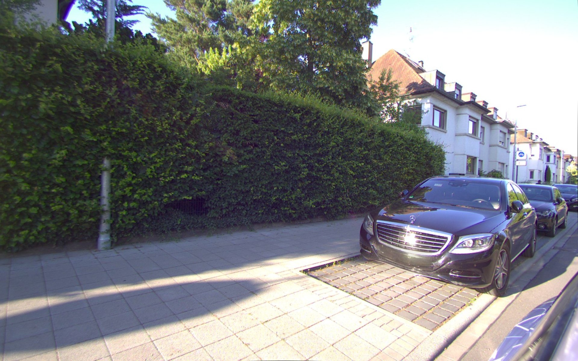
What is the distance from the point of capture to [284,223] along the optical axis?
7420 mm

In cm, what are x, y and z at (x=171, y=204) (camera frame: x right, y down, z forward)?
(-222, 51, 583)

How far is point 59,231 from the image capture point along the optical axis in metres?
4.36

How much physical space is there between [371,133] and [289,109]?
347 cm

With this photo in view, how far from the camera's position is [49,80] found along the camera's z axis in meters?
4.06

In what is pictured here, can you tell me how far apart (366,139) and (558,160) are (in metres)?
64.5

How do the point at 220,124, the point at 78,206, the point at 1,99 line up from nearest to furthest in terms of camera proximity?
the point at 1,99
the point at 78,206
the point at 220,124

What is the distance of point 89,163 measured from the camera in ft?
14.8

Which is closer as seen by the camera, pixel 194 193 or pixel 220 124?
pixel 194 193

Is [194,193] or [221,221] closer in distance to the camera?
[194,193]

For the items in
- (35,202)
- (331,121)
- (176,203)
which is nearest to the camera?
(35,202)

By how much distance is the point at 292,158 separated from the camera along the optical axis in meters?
7.04

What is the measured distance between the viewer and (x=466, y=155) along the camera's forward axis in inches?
890

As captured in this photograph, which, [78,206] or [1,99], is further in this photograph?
[78,206]

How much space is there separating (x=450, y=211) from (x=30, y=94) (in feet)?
19.2

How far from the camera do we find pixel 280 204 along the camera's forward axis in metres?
7.24

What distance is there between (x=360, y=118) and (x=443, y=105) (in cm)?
1572

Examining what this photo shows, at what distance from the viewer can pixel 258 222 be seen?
6.89 metres

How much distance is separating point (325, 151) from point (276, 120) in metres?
1.68

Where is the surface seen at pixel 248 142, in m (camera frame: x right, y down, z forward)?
(-0.82, -0.73, 6.63)

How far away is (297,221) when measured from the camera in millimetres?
7684

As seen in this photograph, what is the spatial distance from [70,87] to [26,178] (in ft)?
4.36

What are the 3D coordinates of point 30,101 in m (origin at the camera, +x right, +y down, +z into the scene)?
(-3.31, -0.95, 3.90)
